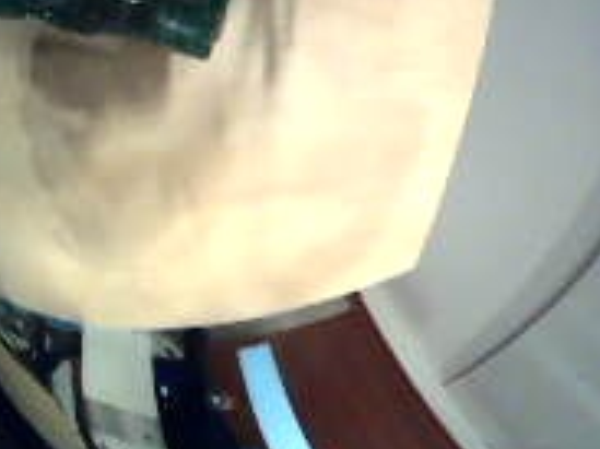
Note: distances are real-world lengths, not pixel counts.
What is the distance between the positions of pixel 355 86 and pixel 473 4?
3.76 inches

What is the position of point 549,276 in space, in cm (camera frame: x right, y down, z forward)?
(59.7, 20.3, 44.6)

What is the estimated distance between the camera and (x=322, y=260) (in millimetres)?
207

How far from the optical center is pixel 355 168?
0.148 m

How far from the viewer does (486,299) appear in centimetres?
69.0

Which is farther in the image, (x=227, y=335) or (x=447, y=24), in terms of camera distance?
(x=227, y=335)

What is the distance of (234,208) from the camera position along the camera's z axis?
14.9 cm

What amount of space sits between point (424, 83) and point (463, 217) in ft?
2.440

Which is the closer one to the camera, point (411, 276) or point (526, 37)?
point (526, 37)

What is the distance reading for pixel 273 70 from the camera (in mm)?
97

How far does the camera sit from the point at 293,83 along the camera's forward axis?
0.103 meters

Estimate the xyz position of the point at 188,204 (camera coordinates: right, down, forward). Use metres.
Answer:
(-0.063, -0.008, 0.140)

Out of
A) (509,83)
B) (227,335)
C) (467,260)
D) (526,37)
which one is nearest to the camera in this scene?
(526,37)

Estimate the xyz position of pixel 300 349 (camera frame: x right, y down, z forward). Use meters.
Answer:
(-0.029, 0.725, 1.456)

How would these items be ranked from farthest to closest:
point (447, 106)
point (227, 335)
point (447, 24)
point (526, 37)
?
point (227, 335), point (526, 37), point (447, 106), point (447, 24)

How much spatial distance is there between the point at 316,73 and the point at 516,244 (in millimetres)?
725

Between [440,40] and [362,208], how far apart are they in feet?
0.409

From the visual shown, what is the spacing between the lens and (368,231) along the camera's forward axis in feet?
0.647

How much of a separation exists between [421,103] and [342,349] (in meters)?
1.539

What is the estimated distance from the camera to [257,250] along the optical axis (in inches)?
7.07

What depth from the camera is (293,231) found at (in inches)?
6.86

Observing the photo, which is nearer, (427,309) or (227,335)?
(427,309)

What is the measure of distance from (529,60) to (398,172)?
21.71 inches
